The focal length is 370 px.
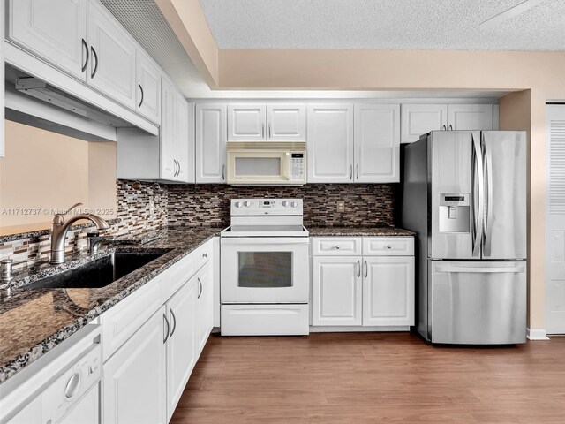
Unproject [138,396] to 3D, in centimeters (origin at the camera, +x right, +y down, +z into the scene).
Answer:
(-53, 67, 136)

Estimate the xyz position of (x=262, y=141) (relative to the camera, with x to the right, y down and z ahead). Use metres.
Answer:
(-0.19, -0.66, 3.47)

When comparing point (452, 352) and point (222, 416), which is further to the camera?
point (452, 352)

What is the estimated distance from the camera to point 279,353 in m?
2.82

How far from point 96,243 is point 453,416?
85.9 inches

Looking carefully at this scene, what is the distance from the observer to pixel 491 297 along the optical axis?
2.96m

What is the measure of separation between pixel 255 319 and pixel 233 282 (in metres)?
0.37

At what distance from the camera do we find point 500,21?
2.28 metres

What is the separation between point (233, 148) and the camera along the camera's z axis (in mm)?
3426

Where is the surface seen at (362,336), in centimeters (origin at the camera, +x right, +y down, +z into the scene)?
(69, 107, 322)

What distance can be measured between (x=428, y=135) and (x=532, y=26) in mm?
1044

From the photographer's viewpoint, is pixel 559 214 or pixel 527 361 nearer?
pixel 527 361

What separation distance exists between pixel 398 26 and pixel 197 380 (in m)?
2.85

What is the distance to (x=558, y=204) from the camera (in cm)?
319

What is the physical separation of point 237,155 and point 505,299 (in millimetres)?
2545

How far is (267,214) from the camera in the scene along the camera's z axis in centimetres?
367

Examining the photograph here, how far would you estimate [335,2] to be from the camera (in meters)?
2.40

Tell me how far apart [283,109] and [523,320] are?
8.84ft

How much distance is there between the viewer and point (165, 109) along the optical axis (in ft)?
9.11

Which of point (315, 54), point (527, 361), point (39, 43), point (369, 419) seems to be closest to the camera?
point (39, 43)

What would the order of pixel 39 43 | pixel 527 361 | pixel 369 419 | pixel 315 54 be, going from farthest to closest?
pixel 315 54 > pixel 527 361 > pixel 369 419 > pixel 39 43

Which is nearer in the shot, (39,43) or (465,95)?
(39,43)

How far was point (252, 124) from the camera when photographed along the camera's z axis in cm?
348
